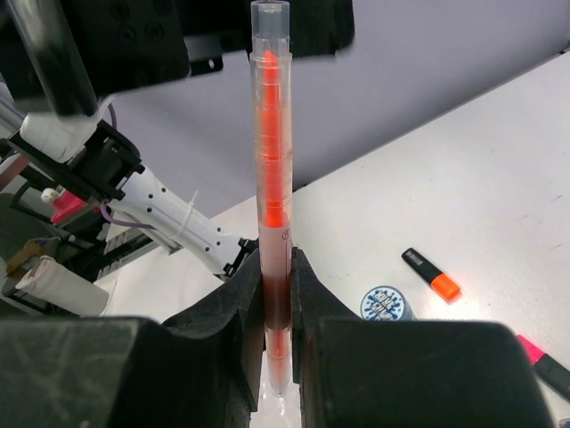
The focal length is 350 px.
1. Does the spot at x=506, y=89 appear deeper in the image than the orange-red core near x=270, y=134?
yes
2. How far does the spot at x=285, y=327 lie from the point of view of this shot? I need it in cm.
12.2 cm
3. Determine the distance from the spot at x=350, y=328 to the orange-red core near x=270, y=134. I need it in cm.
6.2 cm
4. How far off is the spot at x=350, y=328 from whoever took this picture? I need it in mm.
33 mm
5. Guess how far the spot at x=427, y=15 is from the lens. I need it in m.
0.657 m
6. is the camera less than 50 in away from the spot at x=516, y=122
yes
